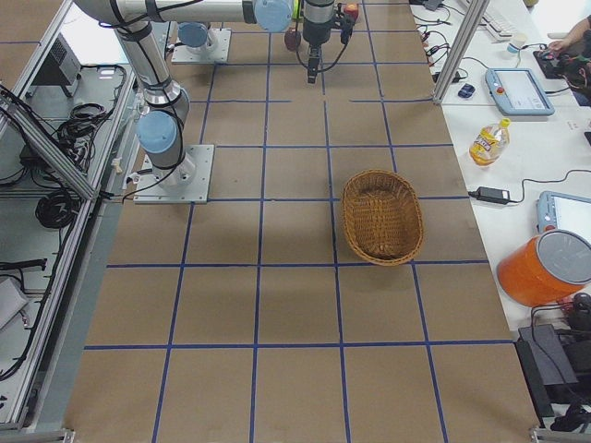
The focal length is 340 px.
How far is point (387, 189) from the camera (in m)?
1.173
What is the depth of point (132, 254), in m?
1.084
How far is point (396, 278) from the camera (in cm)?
103.8
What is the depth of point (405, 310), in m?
0.989
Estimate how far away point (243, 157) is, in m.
1.273
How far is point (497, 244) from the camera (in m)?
1.177
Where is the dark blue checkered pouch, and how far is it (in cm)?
(466, 90), 152.3 cm
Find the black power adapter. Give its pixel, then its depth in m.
(499, 196), 1.254 m
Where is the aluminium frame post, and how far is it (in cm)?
(474, 18), 109.7 cm
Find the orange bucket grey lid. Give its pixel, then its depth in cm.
(548, 267), 91.7 cm
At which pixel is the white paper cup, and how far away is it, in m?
(517, 41), 1.627 m
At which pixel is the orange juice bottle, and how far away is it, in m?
(490, 140), 1.264 m
